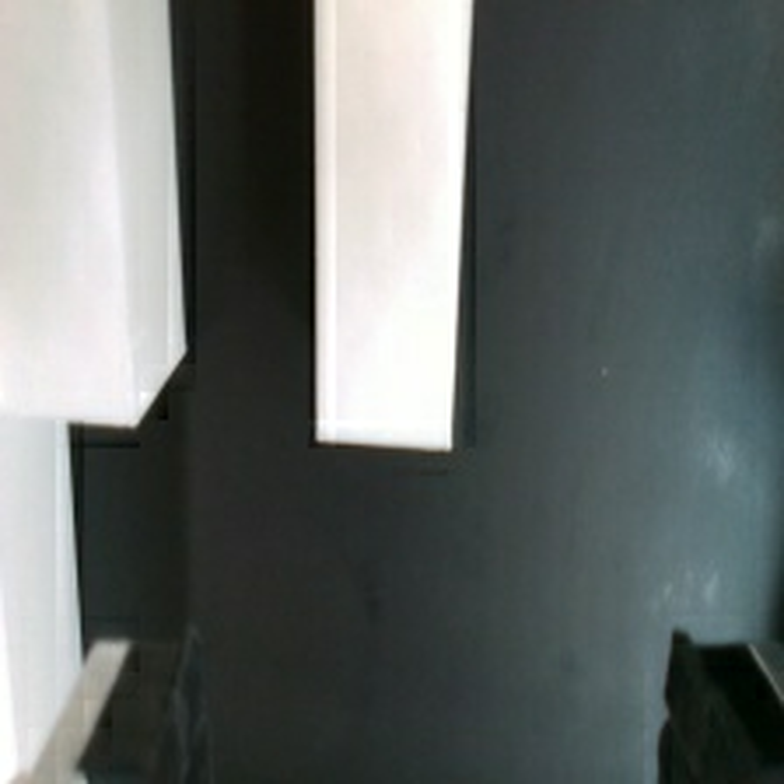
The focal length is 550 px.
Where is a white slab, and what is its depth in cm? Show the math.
Location: (390, 78)
Edge pixels: (320, 225), (460, 225)
Span in pixels = 460 - 320 = 140 px
Real span: about 2.9 cm
Depth = focal length * real span / span in pixels = 550 * 2.9 / 140 = 11.4 cm
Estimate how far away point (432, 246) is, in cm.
11.5
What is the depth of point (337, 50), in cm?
10.9
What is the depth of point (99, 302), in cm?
11.8
